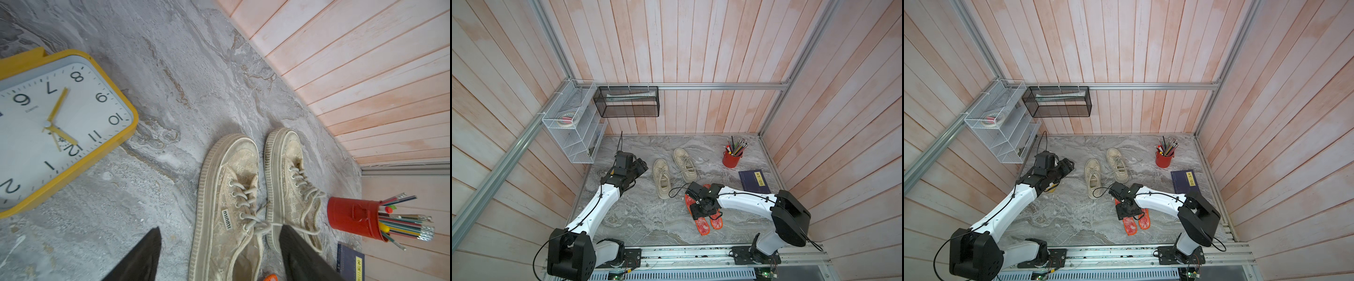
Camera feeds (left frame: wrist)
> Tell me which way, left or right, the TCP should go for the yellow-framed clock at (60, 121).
That's left.
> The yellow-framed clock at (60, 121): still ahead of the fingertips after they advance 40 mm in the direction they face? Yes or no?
yes
